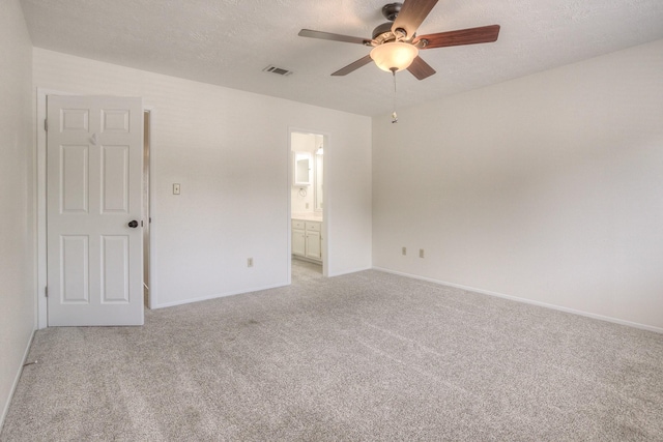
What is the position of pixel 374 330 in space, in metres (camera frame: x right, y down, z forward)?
(0.37, 0.95, 2.95)

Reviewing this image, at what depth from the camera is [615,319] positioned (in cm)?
314

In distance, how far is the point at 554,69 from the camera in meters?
3.41

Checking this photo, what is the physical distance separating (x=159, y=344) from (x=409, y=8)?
288cm

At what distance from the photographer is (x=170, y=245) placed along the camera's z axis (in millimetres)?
3621

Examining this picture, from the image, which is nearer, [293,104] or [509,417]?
[509,417]

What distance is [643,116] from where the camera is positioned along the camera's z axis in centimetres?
294

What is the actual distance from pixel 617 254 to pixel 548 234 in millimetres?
585

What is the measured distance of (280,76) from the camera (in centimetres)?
360

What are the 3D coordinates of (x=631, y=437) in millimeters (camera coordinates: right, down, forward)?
(1435, 1036, 1627)

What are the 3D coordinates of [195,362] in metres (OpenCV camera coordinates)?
(-0.94, 0.98, 2.36)

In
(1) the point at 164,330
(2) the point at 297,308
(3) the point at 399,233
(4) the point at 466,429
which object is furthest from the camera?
(3) the point at 399,233

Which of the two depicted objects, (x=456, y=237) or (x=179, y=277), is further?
(x=456, y=237)

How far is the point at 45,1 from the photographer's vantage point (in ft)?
7.39

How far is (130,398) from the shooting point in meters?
1.93

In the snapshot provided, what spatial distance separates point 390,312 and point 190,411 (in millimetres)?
2122

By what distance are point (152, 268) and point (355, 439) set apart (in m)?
2.81

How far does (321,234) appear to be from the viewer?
5508 mm

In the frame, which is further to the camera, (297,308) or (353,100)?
(353,100)

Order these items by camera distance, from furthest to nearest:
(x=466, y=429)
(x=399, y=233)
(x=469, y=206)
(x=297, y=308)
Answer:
(x=399, y=233), (x=469, y=206), (x=297, y=308), (x=466, y=429)

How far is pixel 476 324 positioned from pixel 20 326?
3.49m

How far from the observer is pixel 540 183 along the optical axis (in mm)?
3582

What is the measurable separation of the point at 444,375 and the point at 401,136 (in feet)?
11.7
